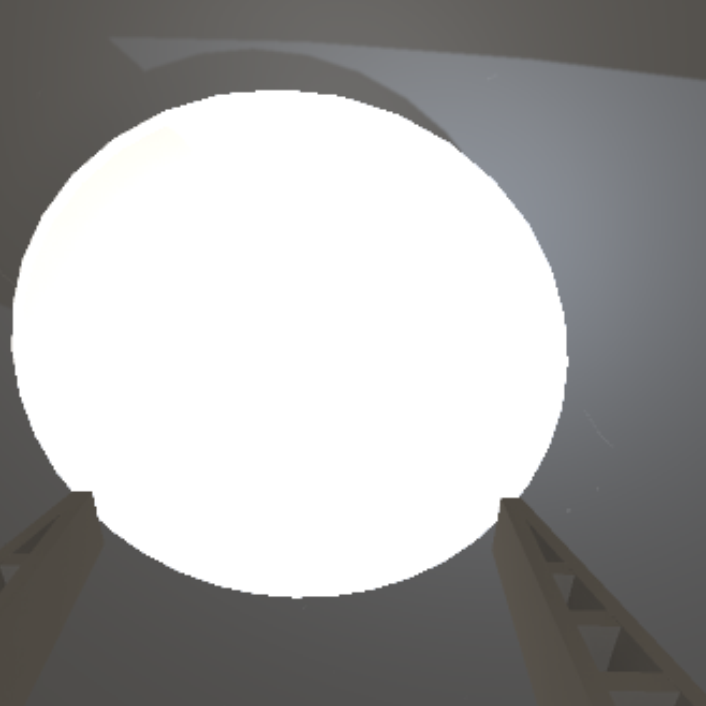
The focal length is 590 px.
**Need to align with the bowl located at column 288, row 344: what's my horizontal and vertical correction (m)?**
Left 0.011m, up 0.002m.

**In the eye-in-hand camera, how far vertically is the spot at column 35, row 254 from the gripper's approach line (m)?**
Up 0.044m.

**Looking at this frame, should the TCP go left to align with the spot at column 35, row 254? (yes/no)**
Yes.

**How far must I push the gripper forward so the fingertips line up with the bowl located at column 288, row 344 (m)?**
Around 0.106m.

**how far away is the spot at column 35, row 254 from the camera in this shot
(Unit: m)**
Around 0.177m.

